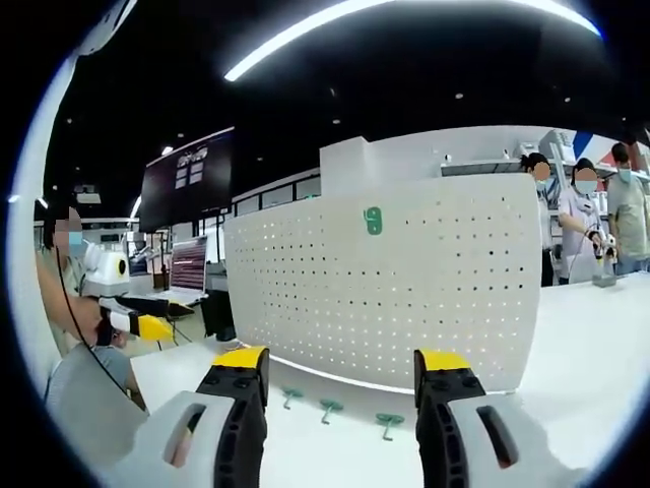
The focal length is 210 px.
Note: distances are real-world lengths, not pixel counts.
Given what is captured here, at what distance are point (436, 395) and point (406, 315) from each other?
0.280m

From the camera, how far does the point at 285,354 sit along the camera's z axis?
0.462 metres

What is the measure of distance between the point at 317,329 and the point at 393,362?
0.163m

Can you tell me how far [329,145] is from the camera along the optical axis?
3038mm

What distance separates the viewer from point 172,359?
401 mm

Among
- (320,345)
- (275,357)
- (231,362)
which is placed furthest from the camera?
(275,357)

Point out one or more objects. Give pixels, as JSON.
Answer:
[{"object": "table", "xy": [335, 447]}]

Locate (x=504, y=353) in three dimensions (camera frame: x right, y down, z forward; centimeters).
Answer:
(26.9, 16.7, 23.8)

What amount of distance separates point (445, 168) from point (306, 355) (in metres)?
2.220

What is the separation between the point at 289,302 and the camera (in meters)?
0.442

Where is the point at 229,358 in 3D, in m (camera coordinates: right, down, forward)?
(-0.050, 0.051, 0.082)

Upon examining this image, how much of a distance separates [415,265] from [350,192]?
16.3 cm

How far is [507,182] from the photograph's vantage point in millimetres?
232

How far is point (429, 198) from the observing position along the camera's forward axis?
296 millimetres

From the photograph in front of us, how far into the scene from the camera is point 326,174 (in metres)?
3.069

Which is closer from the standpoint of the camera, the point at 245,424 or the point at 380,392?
the point at 245,424

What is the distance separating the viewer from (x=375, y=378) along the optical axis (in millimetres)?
352

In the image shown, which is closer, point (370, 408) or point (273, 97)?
point (370, 408)
